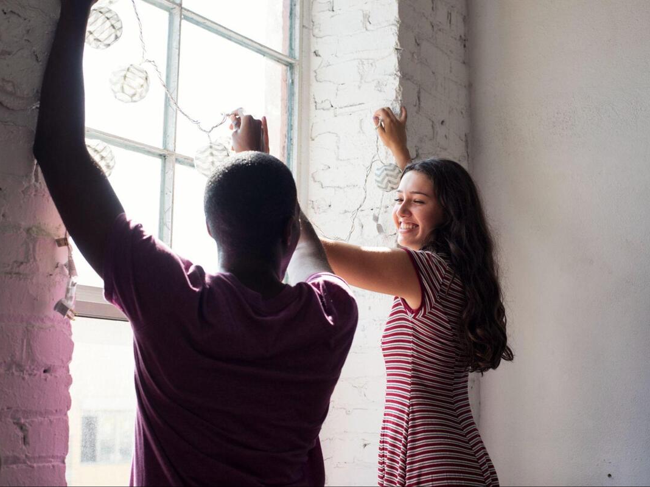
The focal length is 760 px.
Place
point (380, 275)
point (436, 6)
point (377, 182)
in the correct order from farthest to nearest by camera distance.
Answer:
1. point (436, 6)
2. point (377, 182)
3. point (380, 275)

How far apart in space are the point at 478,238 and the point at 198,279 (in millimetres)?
989

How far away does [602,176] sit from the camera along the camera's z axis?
2398 mm

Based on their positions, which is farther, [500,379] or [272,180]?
[500,379]

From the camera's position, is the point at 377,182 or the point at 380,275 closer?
the point at 380,275

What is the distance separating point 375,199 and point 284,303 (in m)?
1.26

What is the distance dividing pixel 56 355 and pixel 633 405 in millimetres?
1699

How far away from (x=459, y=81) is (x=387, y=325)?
1.17 metres

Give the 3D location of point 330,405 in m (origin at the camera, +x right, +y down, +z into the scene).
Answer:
(0.02, 0.50, 2.32)

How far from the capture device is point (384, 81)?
2.38 metres

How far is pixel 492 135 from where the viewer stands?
2661 millimetres

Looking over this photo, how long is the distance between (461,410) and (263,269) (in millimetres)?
861

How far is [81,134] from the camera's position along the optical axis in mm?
1212

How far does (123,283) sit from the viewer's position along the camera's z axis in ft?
3.36

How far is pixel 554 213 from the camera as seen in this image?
2480mm

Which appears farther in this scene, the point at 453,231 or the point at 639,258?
the point at 639,258

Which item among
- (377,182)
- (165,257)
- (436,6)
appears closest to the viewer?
(165,257)

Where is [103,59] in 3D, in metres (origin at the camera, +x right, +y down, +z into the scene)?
(-0.53, -0.44, 1.79)

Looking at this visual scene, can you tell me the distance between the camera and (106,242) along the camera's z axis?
1.05 meters

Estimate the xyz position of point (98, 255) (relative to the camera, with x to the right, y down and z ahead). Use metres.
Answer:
(-0.32, 0.02, 1.05)

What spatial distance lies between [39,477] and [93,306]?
1.67ft

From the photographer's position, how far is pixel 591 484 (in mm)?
2292

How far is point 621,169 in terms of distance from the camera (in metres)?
2.37
